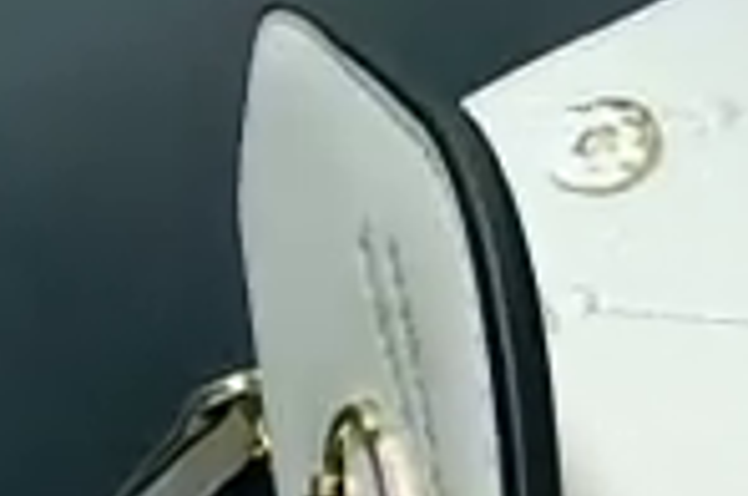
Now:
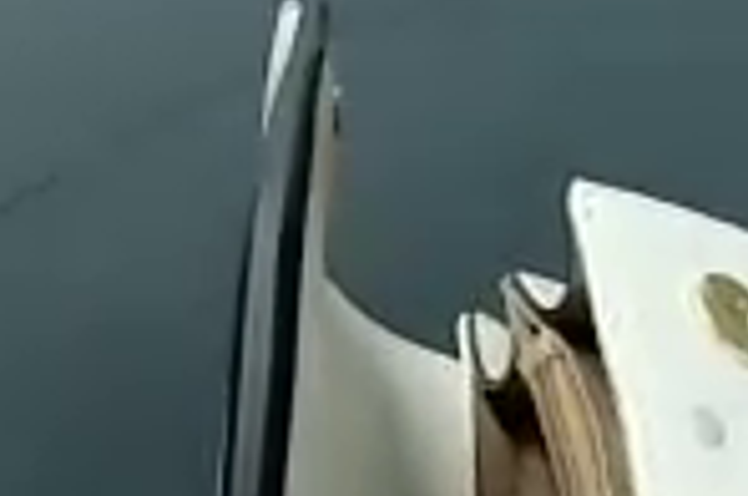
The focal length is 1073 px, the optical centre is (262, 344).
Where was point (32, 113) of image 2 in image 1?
out of view
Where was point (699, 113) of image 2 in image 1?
out of view
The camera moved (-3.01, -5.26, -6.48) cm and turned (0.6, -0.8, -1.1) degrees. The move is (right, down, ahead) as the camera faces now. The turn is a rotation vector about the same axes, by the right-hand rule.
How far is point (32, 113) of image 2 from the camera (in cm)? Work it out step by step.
Same point in image 1: out of view, so can't triangulate
Depth ≈ 54.9 cm
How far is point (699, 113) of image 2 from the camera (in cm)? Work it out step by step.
Same point in image 1: out of view, so can't triangulate
Depth ≈ 35.2 cm
